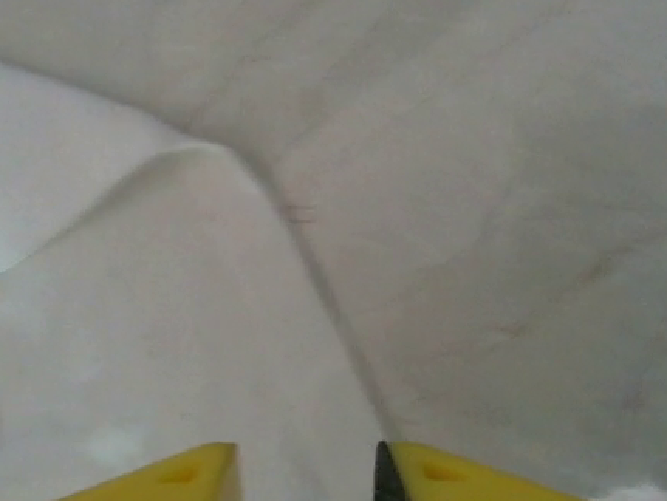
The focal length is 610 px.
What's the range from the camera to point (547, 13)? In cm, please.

11.4 cm or so.

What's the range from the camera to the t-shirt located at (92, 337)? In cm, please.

16.5 cm or so.

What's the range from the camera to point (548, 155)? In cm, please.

11.7 cm or so.

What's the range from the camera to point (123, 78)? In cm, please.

15.1 cm or so.

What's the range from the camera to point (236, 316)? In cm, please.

14.7 cm or so.

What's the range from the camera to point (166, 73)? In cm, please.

14.6 cm or so.

